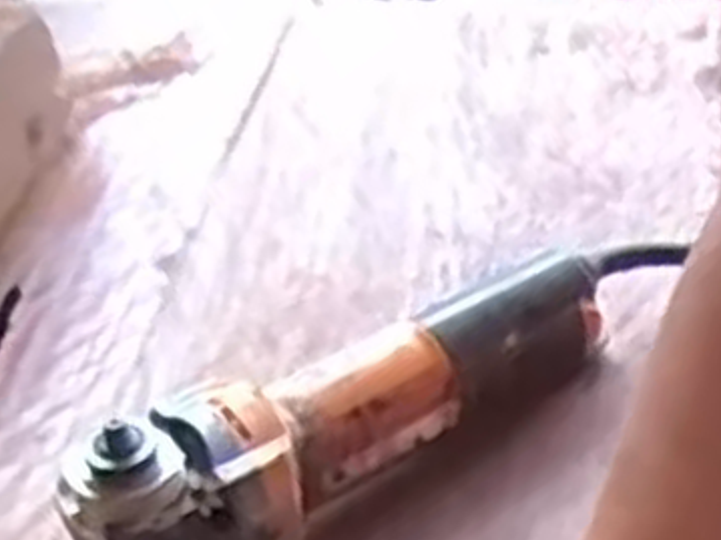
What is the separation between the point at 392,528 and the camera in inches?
26.48

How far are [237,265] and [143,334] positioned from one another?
0.207ft

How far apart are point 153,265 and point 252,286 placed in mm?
71

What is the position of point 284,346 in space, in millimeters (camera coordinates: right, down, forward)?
(-38, 39, 787)

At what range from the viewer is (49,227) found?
0.896 metres

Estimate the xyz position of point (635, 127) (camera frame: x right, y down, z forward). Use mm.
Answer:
(167, -87, 905)

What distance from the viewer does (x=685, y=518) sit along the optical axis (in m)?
0.364

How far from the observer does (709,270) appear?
36.6cm

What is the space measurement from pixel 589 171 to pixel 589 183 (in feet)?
0.043

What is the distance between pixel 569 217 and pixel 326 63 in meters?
0.248

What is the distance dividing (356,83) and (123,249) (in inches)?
8.21

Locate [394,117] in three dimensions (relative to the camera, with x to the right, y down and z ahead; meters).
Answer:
(0.022, -0.095, 0.949)

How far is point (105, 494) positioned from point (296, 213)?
302mm

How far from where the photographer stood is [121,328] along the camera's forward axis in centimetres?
82.7

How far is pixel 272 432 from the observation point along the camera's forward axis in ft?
2.058

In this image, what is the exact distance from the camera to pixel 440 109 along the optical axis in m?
0.953

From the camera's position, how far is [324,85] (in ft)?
3.261

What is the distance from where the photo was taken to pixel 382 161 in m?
0.903
